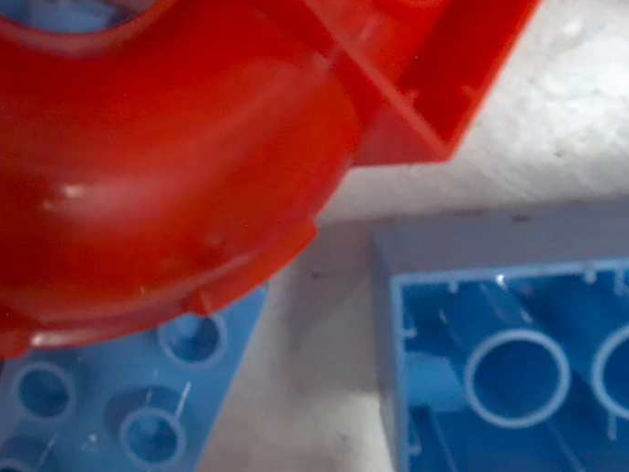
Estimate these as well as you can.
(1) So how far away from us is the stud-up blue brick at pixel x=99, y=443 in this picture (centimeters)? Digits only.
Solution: 9.0
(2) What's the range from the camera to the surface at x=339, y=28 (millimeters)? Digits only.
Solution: 63
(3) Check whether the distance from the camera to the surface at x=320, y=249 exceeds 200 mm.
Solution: no
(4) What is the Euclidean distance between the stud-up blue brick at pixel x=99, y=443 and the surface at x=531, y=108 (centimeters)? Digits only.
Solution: 7.9
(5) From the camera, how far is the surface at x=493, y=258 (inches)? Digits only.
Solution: 3.3
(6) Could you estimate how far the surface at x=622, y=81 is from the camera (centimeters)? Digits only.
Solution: 9.7
